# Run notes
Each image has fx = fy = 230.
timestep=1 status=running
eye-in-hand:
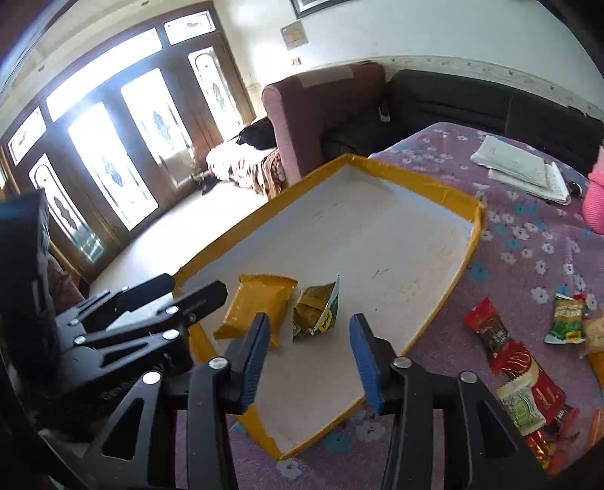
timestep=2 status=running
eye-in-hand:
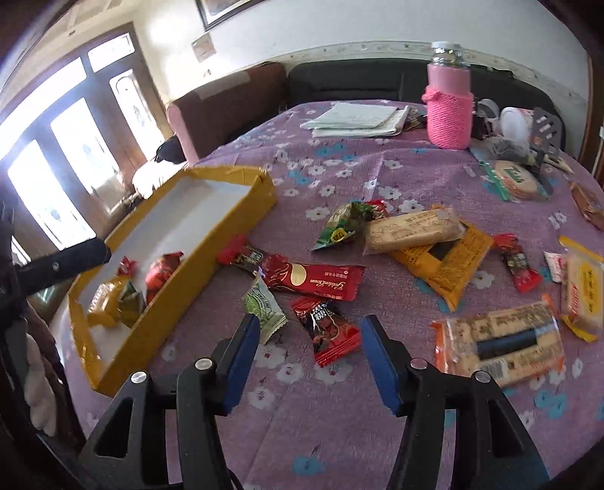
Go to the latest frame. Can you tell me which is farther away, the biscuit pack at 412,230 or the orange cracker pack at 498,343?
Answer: the biscuit pack
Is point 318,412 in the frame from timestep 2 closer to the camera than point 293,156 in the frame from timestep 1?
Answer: yep
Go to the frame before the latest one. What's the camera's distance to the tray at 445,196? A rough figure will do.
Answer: 10 inches
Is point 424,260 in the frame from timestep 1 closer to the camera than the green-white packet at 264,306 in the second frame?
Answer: nope
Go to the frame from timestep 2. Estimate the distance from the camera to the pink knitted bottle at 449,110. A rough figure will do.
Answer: 10 inches
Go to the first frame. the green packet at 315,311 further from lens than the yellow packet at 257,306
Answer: nope
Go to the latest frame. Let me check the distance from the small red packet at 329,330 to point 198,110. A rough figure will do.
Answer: 56 inches
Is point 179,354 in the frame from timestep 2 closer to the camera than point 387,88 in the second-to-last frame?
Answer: yep
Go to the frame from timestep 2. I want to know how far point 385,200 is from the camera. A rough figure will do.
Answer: 10 inches
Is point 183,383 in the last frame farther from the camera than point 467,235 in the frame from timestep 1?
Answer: nope
